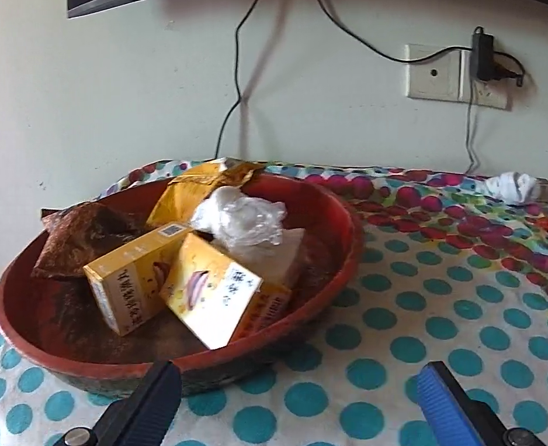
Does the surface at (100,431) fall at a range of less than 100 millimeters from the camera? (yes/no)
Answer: yes
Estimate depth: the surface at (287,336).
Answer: 189 millimeters, roughly.
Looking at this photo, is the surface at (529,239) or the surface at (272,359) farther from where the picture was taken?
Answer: The surface at (529,239), by depth.
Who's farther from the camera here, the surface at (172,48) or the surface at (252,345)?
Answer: It's the surface at (172,48).
